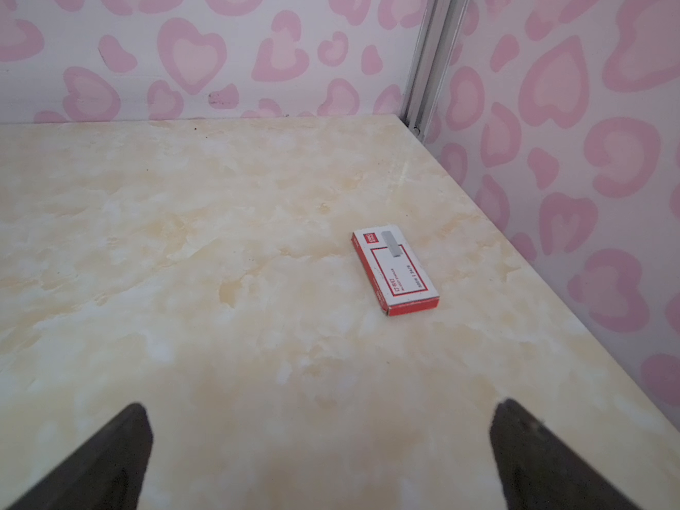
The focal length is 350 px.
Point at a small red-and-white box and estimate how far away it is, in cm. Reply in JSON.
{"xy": [405, 291], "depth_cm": 23.9}
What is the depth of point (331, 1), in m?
0.399
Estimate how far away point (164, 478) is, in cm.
15.9
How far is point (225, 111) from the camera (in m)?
0.444
